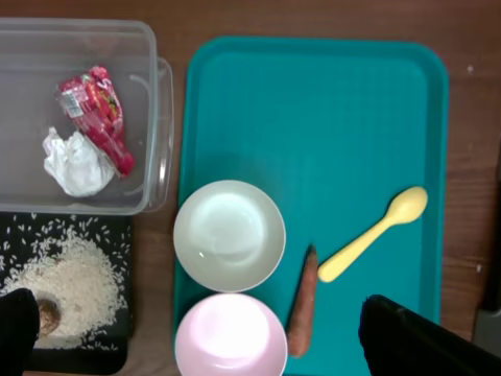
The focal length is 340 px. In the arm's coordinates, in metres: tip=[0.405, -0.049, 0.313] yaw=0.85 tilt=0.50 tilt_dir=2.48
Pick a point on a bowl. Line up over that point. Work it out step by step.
Bowl: at (228, 226)
Spot straight below the gripper: (207, 229)
Gap right in the image ≈ 0.024 m
Gap up in the image ≈ 0.004 m
Image right, in the arm's axes = (cos(yaw), sin(yaw)) = (cos(0.85), sin(0.85)) = (0.660, 0.751)
Image up, in the arm's axes = (-sin(yaw), cos(yaw)) = (-0.751, 0.660)
Move = gap right * image right + gap up * image up = 0.024 * (0.660, 0.751) + 0.004 * (-0.751, 0.660) = (0.013, 0.021) m
New position = tip + move = (0.405, -0.049) + (0.013, 0.021) = (0.418, -0.028) m
Length of the move = sqrt(0.013^2 + 0.021^2) = 0.025 m
Lined up before the move (within 0.02 m)? 0.025 >= 0.02, so no
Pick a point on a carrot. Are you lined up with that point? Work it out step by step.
Carrot: at (300, 327)
Spot straight below the gripper: (207, 229)
Gap right in the image ≈ 0.107 m
Gap up in the image ≈ -0.108 m
Image right, in the arm's axes = (cos(yaw), sin(yaw)) = (cos(0.85), sin(0.85)) = (0.660, 0.751)
Image up, in the arm's axes = (-sin(yaw), cos(yaw)) = (-0.751, 0.660)
Move = gap right * image right + gap up * image up = 0.107 * (0.660, 0.751) + (-0.108) * (-0.751, 0.660) = (0.152, 0.009) m
New position = tip + move = (0.405, -0.049) + (0.152, 0.009) = (0.557, -0.040) m
Length of the move = sqrt(0.152^2 + 0.009^2) = 0.152 m
Lined up (within 0.02 m)? 0.152 >= 0.02, so no
